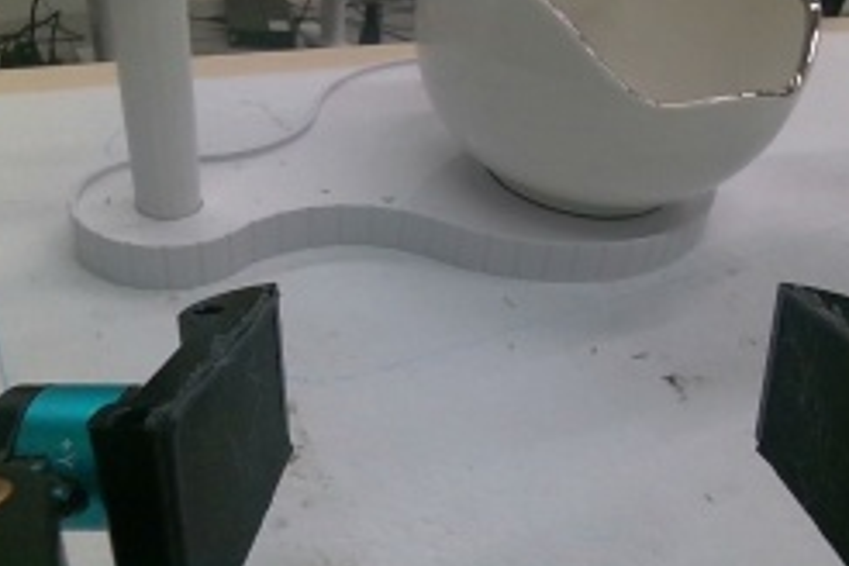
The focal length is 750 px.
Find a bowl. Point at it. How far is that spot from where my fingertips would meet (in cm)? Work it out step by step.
Where the fingertips would meet: at (523, 377), depth ≈ 11.4 cm
Bowl: at (619, 39), depth ≈ 32.2 cm
Ahead = object depth − fingertip depth = 32.2 − 11.4 = 20.8 cm
Right of the fingertips ≈ 5.9 cm
Down from the fingertips ≈ -13.2 cm
Distance = √(ahead² + right² + down²) = √(20.8² + 5.9² + (-13.2)²) = 25.3 cm
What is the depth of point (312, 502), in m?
0.18
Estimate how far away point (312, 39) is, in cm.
202.2
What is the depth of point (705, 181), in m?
0.25
